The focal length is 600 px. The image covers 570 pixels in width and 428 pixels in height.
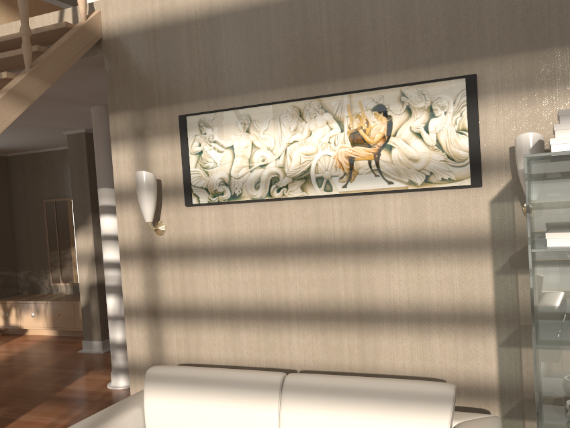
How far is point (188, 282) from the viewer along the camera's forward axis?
325cm

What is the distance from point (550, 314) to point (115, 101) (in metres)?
2.49

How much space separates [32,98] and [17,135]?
3.95m

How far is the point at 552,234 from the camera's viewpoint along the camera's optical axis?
199cm

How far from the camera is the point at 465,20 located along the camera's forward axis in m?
2.61

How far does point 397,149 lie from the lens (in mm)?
2745

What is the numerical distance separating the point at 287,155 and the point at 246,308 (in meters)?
0.83

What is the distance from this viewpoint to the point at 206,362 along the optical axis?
127 inches

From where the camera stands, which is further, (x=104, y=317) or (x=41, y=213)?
(x=41, y=213)

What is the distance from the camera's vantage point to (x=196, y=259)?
10.6ft

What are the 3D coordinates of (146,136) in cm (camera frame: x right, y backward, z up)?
(-77, -332, 43)

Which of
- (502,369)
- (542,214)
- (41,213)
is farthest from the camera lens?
(41,213)

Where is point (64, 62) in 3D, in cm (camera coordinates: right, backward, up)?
(-115, -312, 79)

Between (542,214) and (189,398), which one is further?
(189,398)

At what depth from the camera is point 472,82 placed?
102 inches

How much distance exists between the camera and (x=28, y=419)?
4423 mm

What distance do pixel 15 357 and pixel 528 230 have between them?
6.05m

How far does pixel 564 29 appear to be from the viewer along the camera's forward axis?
2.46 metres

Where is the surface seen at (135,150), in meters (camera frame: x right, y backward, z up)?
(-0.84, -3.35, 0.36)

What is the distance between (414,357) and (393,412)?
0.48 meters

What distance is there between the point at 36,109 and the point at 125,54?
6.75 ft

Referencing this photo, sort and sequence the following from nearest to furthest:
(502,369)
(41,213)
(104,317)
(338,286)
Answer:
(502,369) → (338,286) → (104,317) → (41,213)

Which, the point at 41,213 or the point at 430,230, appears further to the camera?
the point at 41,213
